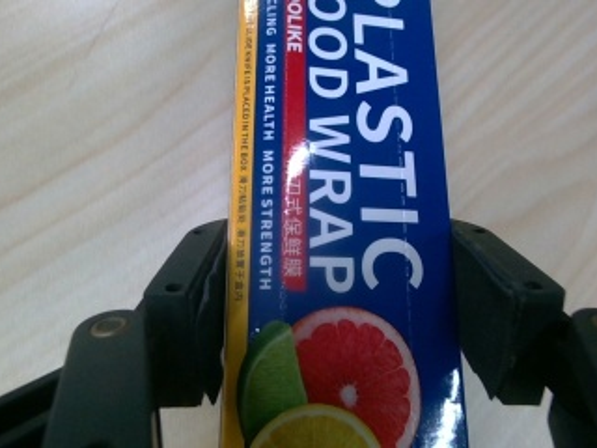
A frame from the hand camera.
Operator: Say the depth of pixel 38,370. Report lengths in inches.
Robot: About 4.9 in
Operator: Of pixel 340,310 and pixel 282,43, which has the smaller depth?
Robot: Pixel 340,310
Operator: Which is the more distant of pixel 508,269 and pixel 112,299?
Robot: Pixel 112,299
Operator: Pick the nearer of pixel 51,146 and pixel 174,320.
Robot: Pixel 174,320
